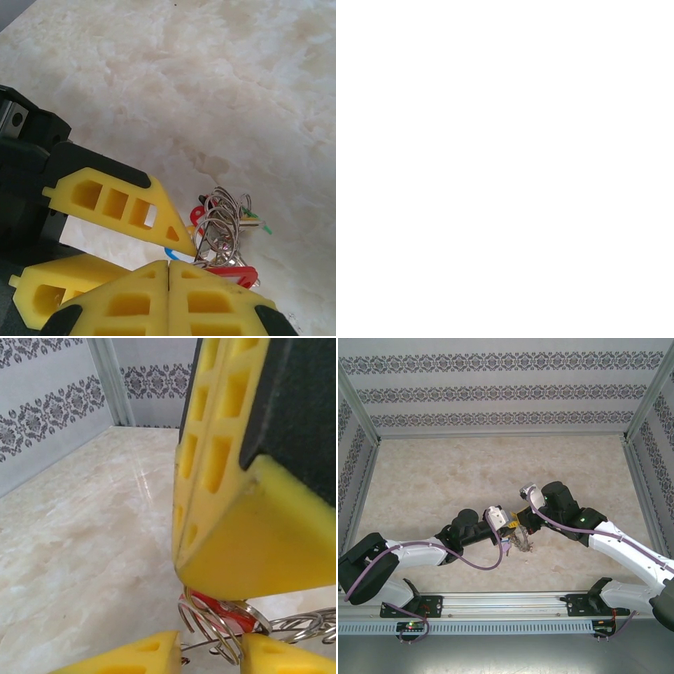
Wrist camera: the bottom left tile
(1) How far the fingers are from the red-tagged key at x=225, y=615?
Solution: 0.011 m.
